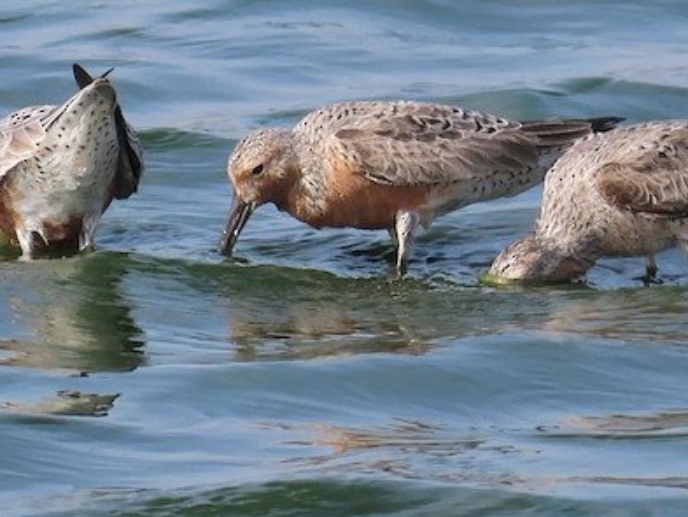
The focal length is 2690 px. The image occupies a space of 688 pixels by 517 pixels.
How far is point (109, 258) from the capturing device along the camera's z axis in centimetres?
1354

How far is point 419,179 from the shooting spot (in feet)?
45.3

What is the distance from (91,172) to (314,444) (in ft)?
12.7

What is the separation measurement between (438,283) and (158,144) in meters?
3.30

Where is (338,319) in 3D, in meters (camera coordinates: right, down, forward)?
(-0.02, 0.29, 12.54)

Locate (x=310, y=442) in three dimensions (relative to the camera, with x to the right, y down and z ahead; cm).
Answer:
(-13, 70, 1025)

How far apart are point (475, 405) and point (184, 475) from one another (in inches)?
65.5

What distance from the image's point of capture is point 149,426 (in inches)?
407

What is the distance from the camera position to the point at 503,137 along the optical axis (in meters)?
14.1

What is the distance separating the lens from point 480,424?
1055 cm

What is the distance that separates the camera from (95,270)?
13.3 metres

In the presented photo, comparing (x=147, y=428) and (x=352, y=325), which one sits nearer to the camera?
(x=147, y=428)

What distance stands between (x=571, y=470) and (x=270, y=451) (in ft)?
3.80

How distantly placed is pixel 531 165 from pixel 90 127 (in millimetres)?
2331

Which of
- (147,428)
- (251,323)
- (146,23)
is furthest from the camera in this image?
(146,23)

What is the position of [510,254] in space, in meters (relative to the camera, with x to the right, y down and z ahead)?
(0.82, -0.02, 13.25)

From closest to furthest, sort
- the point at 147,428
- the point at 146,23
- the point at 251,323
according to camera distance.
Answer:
1. the point at 147,428
2. the point at 251,323
3. the point at 146,23

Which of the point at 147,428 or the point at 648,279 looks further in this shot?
the point at 648,279

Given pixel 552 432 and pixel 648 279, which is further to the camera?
pixel 648 279

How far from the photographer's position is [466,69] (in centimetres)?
1800

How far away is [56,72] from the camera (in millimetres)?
17630

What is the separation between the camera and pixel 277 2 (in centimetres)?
1965

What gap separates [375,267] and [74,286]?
1.65 meters
